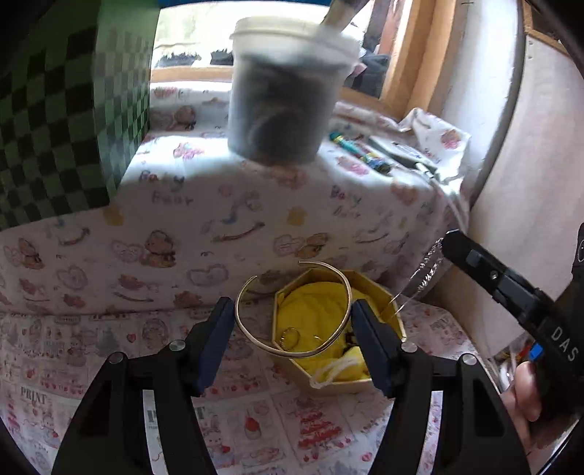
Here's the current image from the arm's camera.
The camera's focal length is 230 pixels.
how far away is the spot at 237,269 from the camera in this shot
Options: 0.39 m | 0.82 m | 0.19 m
0.19 m
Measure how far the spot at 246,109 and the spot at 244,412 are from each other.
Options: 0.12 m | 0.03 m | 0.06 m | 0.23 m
0.23 m
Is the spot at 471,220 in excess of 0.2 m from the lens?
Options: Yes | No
Yes
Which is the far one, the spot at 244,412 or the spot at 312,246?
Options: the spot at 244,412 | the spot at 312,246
the spot at 312,246
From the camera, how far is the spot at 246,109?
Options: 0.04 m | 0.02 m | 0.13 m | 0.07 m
0.13 m
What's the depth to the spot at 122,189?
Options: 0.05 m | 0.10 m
0.10 m
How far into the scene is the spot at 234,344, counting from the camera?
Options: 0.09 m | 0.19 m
0.19 m
